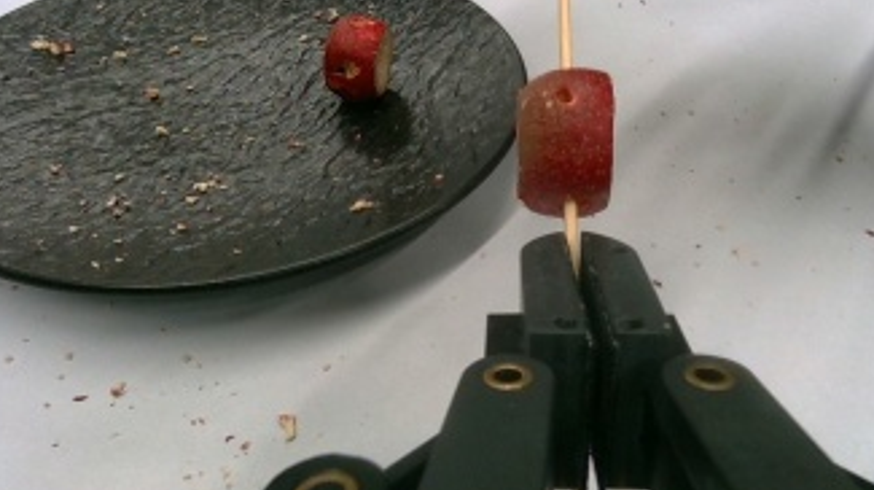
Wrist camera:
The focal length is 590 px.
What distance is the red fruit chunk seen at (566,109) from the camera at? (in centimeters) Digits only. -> 9.6
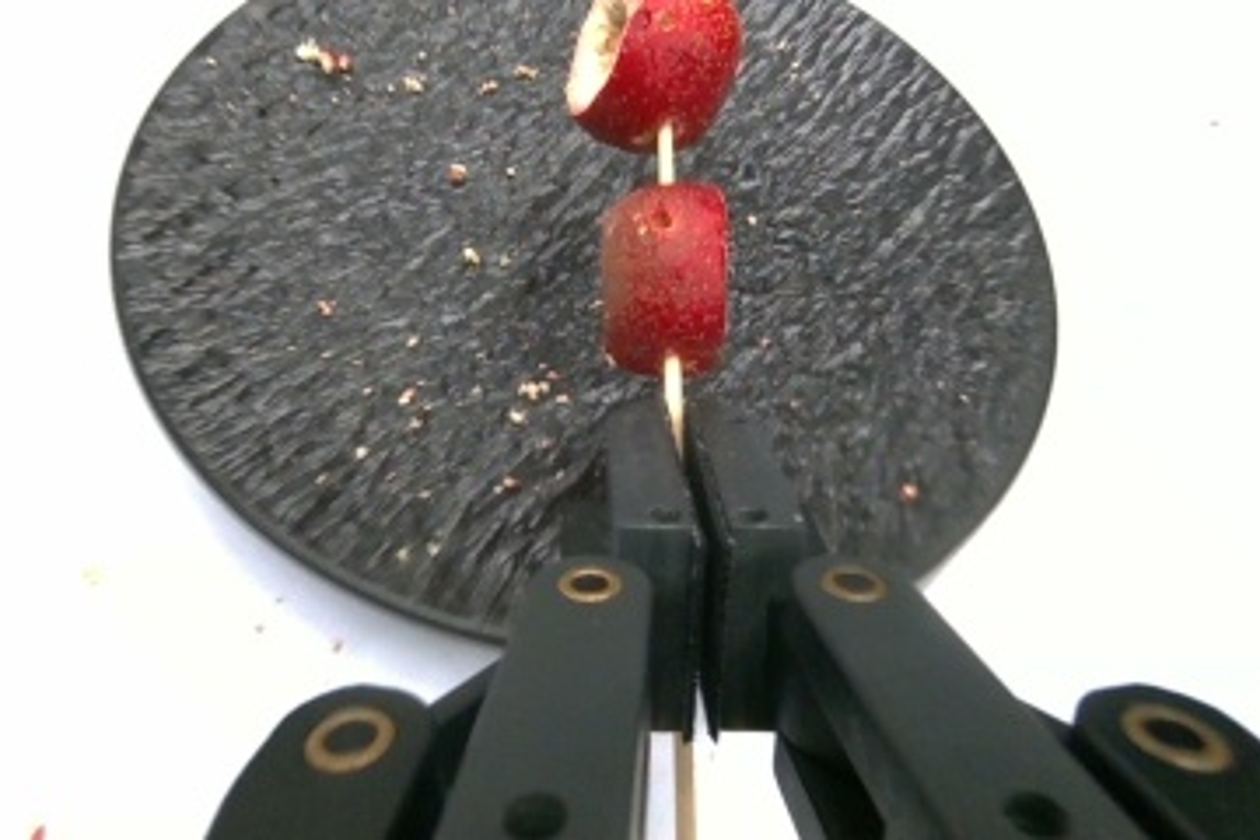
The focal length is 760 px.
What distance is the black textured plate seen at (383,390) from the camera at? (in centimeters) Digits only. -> 15.0
